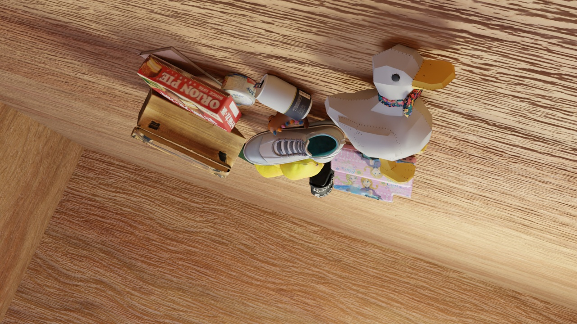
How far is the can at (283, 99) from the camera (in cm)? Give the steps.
Edges: (255, 84), (309, 112)
Physical size ≈ 13.0 cm
Size in pixels = sqrt((309 - 255)^2 + (112 - 84)^2) = 61 px
Focal length ≈ 410 px
Distance = focal length * physical size / size in pixels = 410 * 13.0 / 61 = 87.4 cm
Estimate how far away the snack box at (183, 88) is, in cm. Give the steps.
Edges: (141, 66), (240, 118)
Physical size ≈ 26.7 cm
Size in pixels = sqrt((240 - 141)^2 + (118 - 66)^2) = 112 px
Distance = focal length * physical size / size in pixels = 410 * 26.7 / 112 = 97.7 cm
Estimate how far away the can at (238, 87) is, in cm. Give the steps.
Edges: (221, 88), (255, 88)
Physical size ≈ 8.1 cm
Size in pixels = 255 - 221 = 34 px
Distance = focal length * physical size / size in pixels = 410 * 8.1 / 34 = 97.7 cm
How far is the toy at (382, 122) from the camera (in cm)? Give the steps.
Edges: (437, 60), (389, 180)
Physical size ≈ 22.5 cm
Size in pixels = sqrt((437 - 389)^2 + (180 - 60)^2) = 129 px
Distance = focal length * physical size / size in pixels = 410 * 22.5 / 129 = 71.5 cm
